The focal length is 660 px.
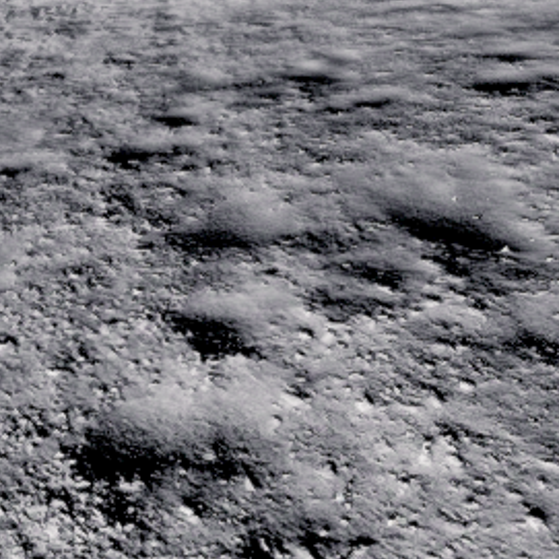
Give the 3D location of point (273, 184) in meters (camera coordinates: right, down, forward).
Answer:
(-0.06, -0.88, 6.04)

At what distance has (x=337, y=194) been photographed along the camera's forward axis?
5741mm

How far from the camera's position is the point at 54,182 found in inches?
261

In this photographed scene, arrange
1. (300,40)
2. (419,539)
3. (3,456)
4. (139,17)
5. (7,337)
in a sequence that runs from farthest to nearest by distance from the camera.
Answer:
(139,17) → (300,40) → (7,337) → (3,456) → (419,539)

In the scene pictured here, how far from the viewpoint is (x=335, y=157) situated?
636cm

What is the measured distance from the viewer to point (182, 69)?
31.4 feet

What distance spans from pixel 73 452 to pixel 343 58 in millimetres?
6887

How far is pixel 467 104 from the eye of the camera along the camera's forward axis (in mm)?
7090

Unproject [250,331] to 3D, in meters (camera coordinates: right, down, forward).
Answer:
(-0.20, 0.30, 4.36)

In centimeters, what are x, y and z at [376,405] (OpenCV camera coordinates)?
(48, 61, 379)

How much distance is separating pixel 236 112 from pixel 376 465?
5195mm

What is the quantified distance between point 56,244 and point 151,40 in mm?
7164

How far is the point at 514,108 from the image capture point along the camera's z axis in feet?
22.5

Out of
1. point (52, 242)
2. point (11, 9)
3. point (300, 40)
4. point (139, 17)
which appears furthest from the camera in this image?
point (11, 9)

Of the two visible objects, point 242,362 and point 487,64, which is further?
point 487,64

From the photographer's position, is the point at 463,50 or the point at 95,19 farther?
the point at 95,19

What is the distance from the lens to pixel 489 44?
864cm

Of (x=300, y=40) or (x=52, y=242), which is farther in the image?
(x=300, y=40)

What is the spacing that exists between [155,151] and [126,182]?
74 centimetres

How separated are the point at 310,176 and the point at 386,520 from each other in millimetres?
3461

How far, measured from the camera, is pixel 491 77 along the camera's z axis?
7.64 metres

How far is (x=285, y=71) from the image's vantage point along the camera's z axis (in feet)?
28.9

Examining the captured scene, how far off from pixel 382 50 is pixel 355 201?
4.30 m
